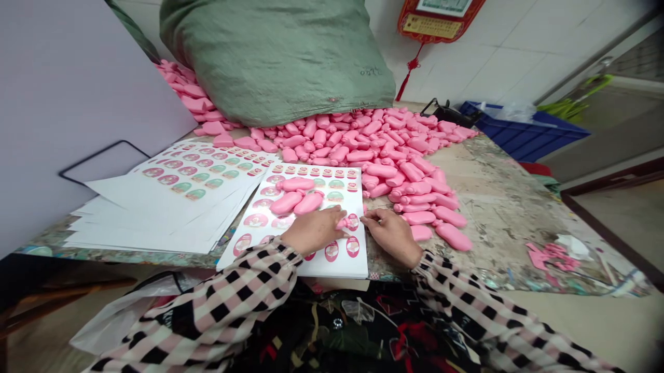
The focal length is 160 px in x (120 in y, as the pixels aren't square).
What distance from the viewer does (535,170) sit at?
1167 millimetres

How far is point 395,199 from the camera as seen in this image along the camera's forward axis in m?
0.415

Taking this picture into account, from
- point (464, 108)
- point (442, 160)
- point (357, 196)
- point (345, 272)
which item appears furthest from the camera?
point (464, 108)

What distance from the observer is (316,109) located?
0.500 m

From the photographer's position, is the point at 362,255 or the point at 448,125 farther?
the point at 448,125

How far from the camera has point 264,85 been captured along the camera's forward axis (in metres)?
0.479

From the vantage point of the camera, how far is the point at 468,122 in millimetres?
753

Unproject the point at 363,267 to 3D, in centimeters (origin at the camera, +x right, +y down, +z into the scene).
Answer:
(4.8, 19.2, 28.6)

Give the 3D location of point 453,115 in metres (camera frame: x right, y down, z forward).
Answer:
(0.527, -0.416, 0.727)

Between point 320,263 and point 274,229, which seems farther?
point 274,229

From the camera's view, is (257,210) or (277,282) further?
(257,210)

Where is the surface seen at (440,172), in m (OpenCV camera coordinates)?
(0.304, -0.047, 0.472)

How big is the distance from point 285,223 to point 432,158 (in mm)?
566

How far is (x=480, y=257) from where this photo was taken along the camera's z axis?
1.116 ft

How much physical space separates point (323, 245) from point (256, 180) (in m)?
0.286

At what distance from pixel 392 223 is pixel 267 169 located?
13.99 inches

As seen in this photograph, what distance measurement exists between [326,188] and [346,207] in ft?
0.264

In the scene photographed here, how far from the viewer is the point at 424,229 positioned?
35.1 centimetres

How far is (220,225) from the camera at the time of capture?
1.100ft

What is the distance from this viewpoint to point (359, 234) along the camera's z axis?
1.076 ft

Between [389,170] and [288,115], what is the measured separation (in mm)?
377

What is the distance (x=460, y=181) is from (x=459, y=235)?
262 mm

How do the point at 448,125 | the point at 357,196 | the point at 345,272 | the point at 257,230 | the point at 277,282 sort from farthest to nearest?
1. the point at 448,125
2. the point at 357,196
3. the point at 257,230
4. the point at 345,272
5. the point at 277,282
